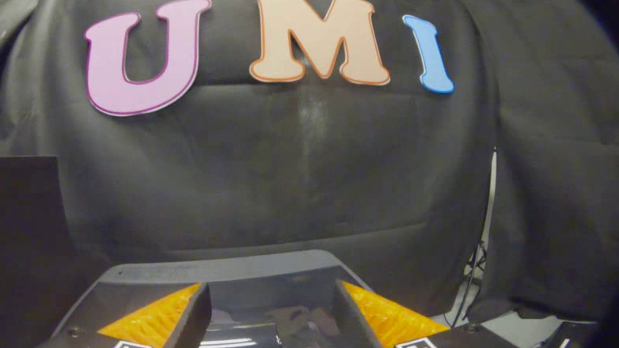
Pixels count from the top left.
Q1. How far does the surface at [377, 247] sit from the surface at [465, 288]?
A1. roughly 847 mm

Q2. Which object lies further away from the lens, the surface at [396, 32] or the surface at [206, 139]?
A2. The surface at [396, 32] sits farther back.

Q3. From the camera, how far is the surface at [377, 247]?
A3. Maybe 610 mm.

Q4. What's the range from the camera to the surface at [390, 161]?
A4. Looks like 593 mm.

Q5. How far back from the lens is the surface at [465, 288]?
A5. That's 996 mm.

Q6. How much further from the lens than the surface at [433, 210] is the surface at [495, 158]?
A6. Estimated 131 mm.

